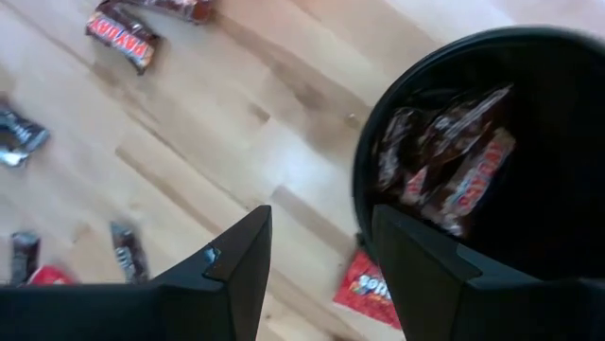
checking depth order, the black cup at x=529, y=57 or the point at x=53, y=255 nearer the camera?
Looks like the black cup at x=529, y=57.

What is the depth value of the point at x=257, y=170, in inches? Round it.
Maybe 11 in.

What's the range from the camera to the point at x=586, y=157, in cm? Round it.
About 18 cm.

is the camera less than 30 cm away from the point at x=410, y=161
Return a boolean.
true

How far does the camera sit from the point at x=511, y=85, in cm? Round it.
20 cm, roughly.

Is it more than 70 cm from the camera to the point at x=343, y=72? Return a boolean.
false

